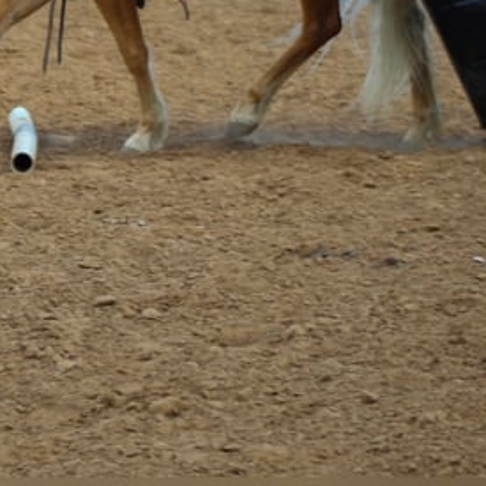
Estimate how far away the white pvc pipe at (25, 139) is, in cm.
1397.7
